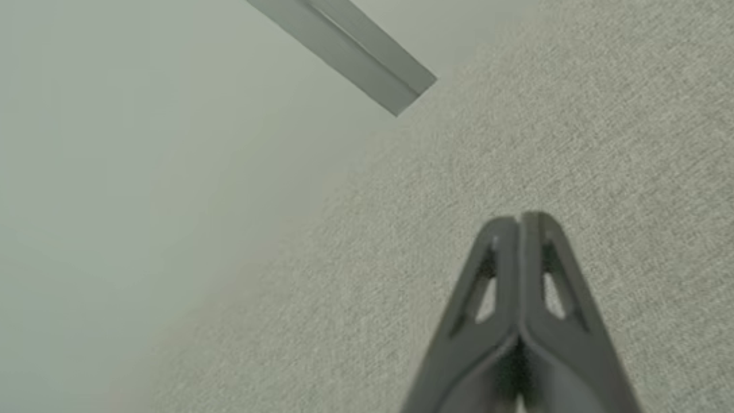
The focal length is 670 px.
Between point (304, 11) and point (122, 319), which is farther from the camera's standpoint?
point (122, 319)

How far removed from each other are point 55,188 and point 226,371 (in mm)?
561

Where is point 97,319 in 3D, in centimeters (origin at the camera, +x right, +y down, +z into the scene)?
(-37.5, 15.8, 103.5)

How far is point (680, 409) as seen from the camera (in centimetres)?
16.4

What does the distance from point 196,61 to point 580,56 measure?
0.556m

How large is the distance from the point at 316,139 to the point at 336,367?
21.31 inches

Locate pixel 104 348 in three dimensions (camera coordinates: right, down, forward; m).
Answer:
(-0.382, 0.210, 1.083)

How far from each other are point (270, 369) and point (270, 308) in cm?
5.4

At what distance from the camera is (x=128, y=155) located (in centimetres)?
84.6

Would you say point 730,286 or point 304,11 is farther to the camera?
point 304,11

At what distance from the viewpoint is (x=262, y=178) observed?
86.5 centimetres

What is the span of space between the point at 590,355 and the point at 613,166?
0.171 m

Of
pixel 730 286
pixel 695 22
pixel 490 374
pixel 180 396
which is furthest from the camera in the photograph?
pixel 180 396

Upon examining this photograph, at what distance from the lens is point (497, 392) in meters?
0.076

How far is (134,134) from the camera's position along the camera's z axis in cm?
82.5

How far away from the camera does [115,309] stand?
1025 mm

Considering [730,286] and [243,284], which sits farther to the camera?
[243,284]

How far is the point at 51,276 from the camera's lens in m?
0.977

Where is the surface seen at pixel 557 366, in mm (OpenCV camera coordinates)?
(21, 18, 73)

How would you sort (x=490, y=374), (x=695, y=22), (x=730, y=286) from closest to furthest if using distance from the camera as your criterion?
(x=490, y=374), (x=730, y=286), (x=695, y=22)

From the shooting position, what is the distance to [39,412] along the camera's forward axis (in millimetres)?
1180

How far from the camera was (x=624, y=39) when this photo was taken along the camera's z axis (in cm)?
26.7

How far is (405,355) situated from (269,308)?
158 mm
